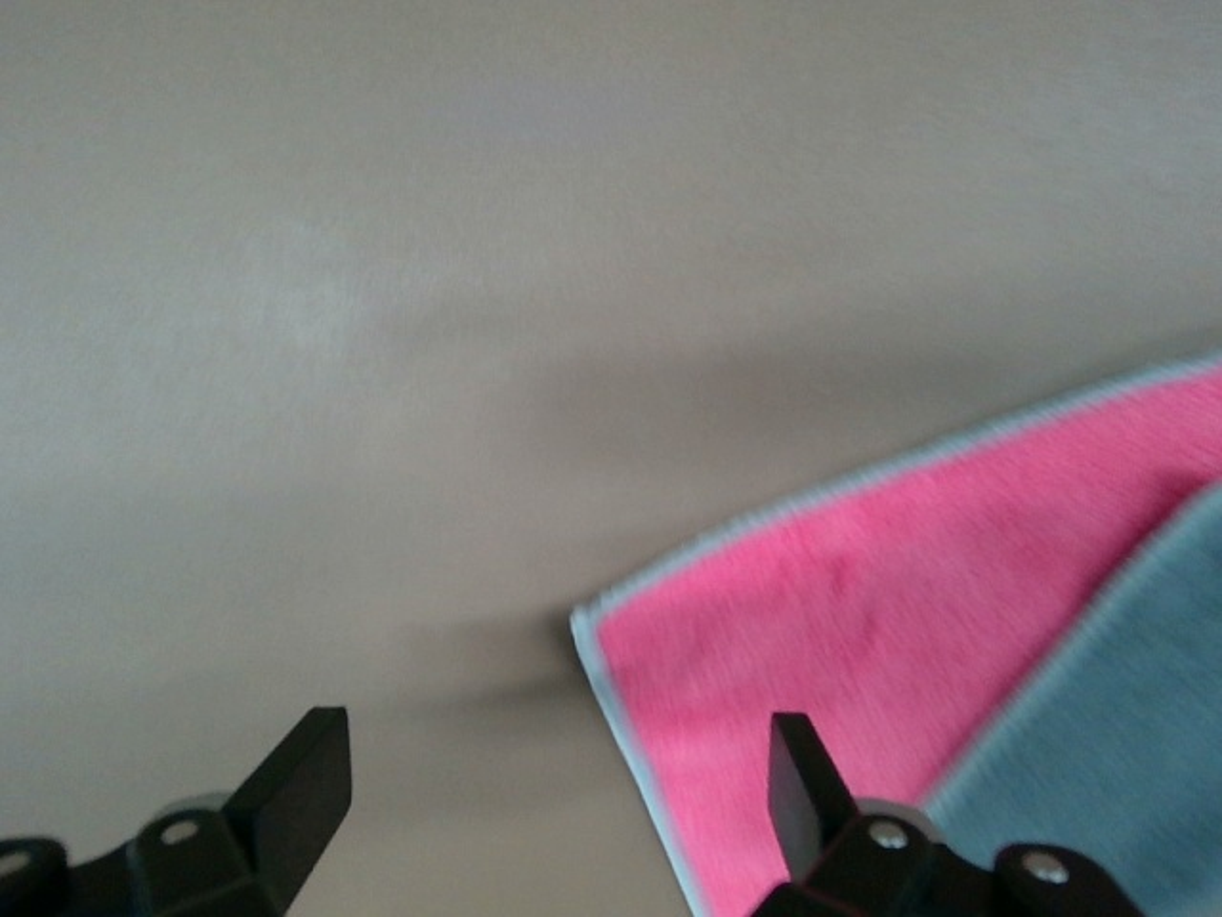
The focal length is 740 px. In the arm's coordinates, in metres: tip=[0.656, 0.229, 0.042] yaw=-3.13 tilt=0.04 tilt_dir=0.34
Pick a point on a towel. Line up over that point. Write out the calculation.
Towel: pixel (898, 612)
Spot straight below the gripper: (580, 664)
Offset right in the picture ≈ 0.086 m
Offset up in the picture ≈ 0.013 m
Picture right, in the arm's axes = (cos(yaw), sin(yaw)) = (cos(-3.13), sin(-3.13)) = (-1.000, -0.012)
Picture up, in the arm's axes = (-sin(yaw), cos(yaw)) = (0.012, -1.000)
Move = offset right × picture right + offset up × picture up = 0.086 × (-1.000, -0.012) + 0.013 × (0.012, -1.000) = (-0.086, -0.014) m
New position = tip + move = (0.656, 0.229) + (-0.086, -0.014) = (0.570, 0.215) m
Length of the move = √((-0.086)² + (-0.014)²) = 0.087 m
Lined up to begin with (within 0.02 m)? 0.087 ≥ 0.02, so no
